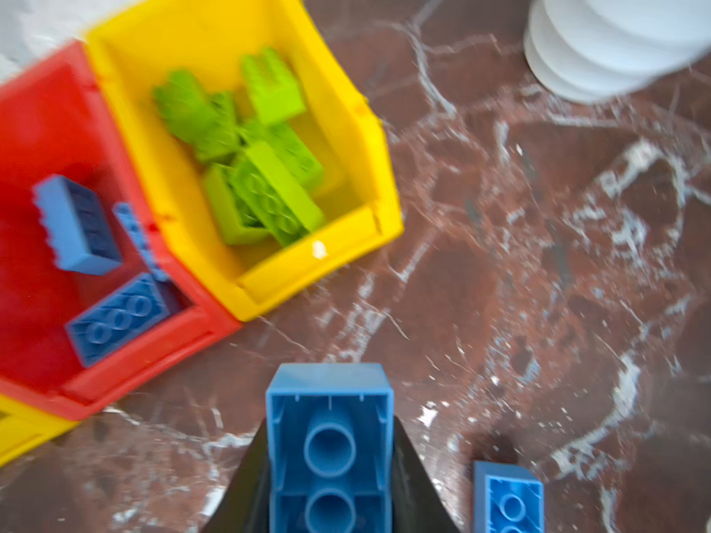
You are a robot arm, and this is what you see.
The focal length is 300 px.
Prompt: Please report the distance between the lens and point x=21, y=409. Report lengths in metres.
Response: I'd say 0.156 m.

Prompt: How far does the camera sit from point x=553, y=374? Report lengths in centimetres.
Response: Somewhere near 21.7 cm.

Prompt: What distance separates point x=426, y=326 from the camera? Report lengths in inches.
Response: 8.6 in or so.

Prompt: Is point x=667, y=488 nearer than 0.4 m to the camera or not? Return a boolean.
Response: true

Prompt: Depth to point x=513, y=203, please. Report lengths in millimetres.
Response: About 233 mm from the camera.

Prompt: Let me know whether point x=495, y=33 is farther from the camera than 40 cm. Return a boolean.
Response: false

